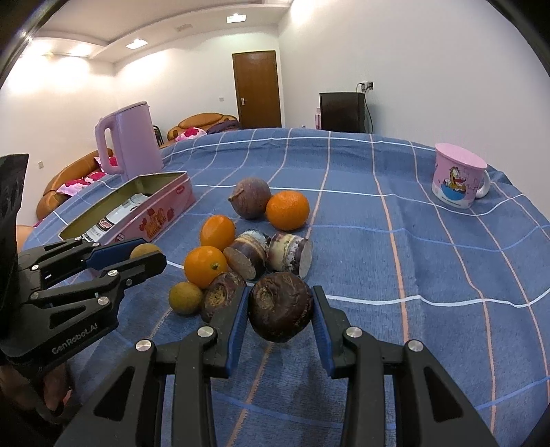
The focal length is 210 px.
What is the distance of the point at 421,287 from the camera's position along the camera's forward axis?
14.1 cm

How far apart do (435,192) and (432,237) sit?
14.3 cm

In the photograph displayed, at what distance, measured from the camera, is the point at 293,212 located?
21.1 centimetres

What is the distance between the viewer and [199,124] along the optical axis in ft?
10.907

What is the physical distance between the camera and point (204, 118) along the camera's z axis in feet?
11.061

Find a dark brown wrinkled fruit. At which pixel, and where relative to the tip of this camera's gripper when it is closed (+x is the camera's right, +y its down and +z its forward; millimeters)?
(280,311), offset (0, 0, -29)

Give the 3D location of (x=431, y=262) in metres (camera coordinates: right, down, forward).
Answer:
(0.151, 0.025, 0.166)

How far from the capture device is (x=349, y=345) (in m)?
0.070

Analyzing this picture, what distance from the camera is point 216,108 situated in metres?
3.568

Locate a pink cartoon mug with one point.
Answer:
[457,181]

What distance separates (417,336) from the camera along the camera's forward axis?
10.7cm

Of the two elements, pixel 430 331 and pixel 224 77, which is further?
pixel 224 77

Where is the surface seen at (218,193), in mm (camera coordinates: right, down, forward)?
(-93, -67, 318)

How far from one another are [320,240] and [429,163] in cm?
31.4

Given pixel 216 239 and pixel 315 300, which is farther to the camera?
pixel 216 239

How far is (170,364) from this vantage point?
6.1 cm

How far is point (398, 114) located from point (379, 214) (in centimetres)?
134.4

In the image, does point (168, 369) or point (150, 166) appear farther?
point (150, 166)

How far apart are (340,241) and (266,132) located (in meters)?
0.357
